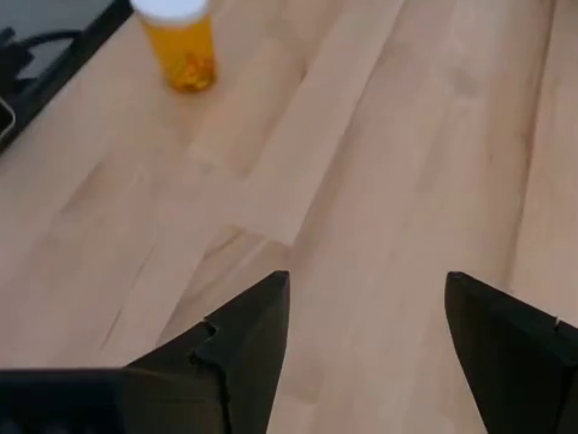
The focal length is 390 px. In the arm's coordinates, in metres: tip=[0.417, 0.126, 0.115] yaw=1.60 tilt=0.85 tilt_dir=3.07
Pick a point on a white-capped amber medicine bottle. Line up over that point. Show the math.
White-capped amber medicine bottle: pixel (176, 22)
Spot straight below the gripper: (330, 352)
Offset right in the picture: about -0.100 m
Offset up in the picture: about 0.175 m
Picture right, in the arm's axes = (cos(yaw), sin(yaw)) = (cos(1.60), sin(1.60)) = (-0.029, 1.000)
Picture up, in the arm's axes = (-sin(yaw), cos(yaw)) = (-1.000, -0.029)
Move = offset right * picture right + offset up * picture up = -0.100 * (-0.029, 1.000) + 0.175 * (-1.000, -0.029) = (-0.172, -0.105) m
New position = tip + move = (0.417, 0.126) + (-0.172, -0.105) = (0.245, 0.021) m
Distance to move = sqrt((-0.172)^2 + (-0.105)^2) = 0.202 m
Lined up to begin with (within 0.02 m)? 0.202 >= 0.02, so no
